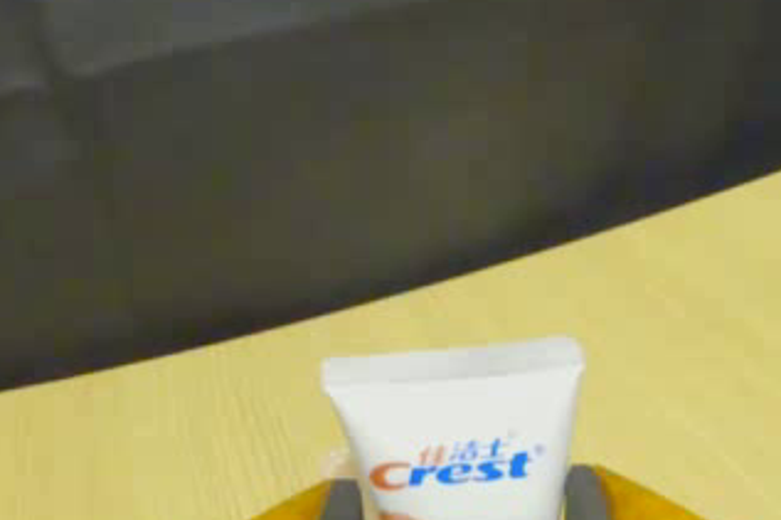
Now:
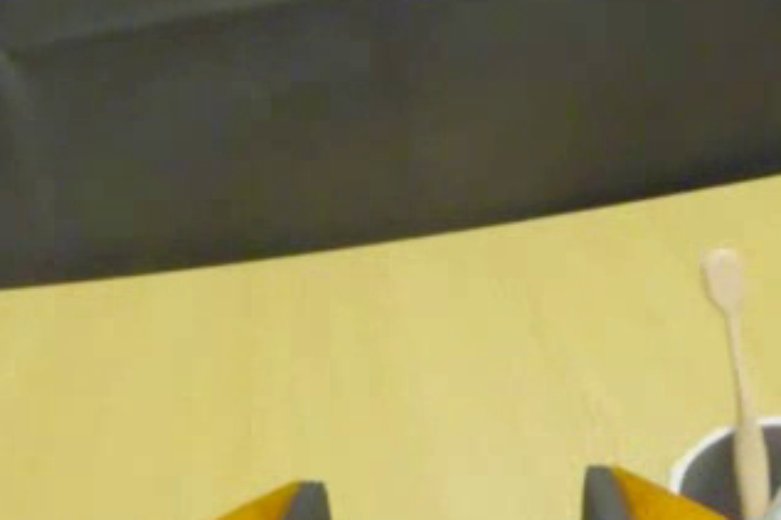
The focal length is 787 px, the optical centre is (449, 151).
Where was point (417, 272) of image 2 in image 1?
[148, 398]
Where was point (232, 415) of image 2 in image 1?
out of view
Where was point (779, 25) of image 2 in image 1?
[554, 64]
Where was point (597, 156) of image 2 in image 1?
[354, 238]
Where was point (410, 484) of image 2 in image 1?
out of view
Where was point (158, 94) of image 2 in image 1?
out of view
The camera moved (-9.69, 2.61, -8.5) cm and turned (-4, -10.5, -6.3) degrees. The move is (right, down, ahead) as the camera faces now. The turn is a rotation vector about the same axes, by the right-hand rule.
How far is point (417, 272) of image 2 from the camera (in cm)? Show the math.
Match in image 1: (148, 398)
Lens distortion: too large to triangulate
Depth by eye ~ 57.4 cm
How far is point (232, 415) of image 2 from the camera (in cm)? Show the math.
Match in image 1: out of view, so can't triangulate
Depth by eye ~ 42.4 cm
